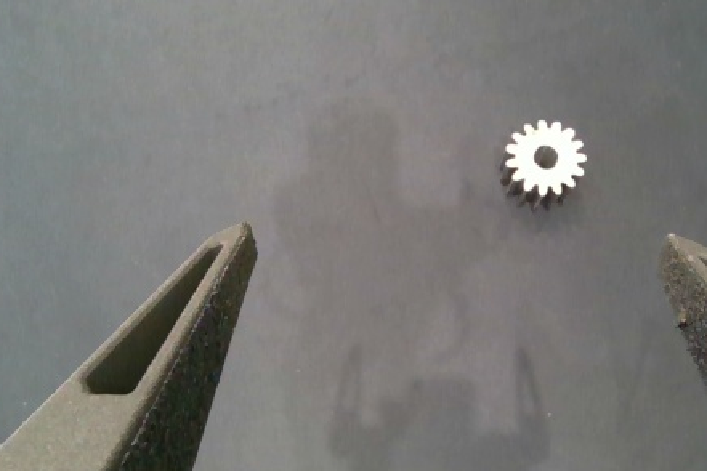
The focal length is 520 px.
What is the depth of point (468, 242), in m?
0.351
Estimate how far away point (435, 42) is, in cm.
37.8
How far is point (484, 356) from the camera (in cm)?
33.7
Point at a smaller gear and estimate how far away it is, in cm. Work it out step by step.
Pixel: (547, 157)
Edge pixels: (519, 196), (567, 128)
Size in pixels = √((567 - 519)² + (196 - 128)²) = 83 px
Real size ≈ 5.3 cm
Depth = focal length × real size / size in pixels = 520 × 5.3 / 83 = 33.2 cm
